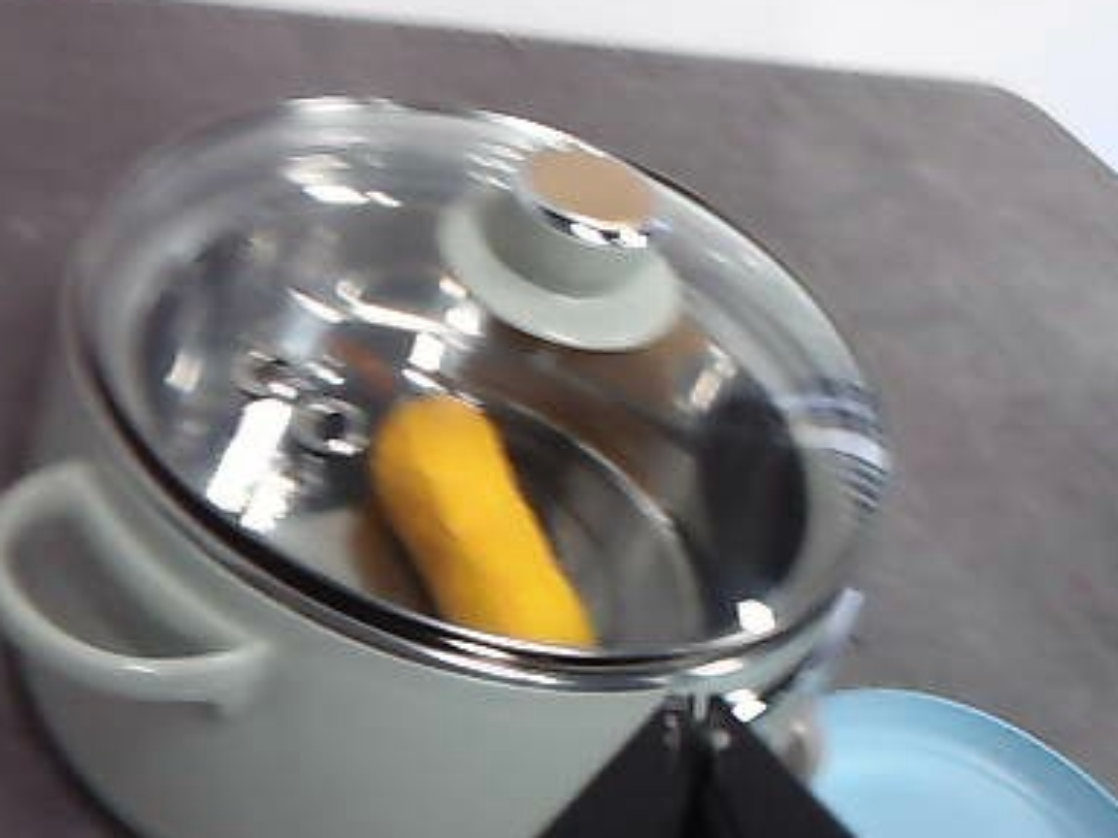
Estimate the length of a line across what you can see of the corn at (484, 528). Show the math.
True span ≈ 4.2 cm
Opposite edges: (411, 565), (528, 507)
Apparent span = √((528 − 411)² + (565 − 507)²) = 131 px
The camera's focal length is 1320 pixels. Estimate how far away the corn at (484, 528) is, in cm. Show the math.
Depth = focal length × true span / apparent span = 1320 × 4.2 / 131 = 42.3 cm
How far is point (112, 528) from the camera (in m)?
0.315
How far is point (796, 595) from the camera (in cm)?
37.2
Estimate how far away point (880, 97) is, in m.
1.064
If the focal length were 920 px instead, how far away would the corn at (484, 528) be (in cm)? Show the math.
Depth = focal length × true span / apparent span = 920 × 4.2 / 131 = 29.5 cm
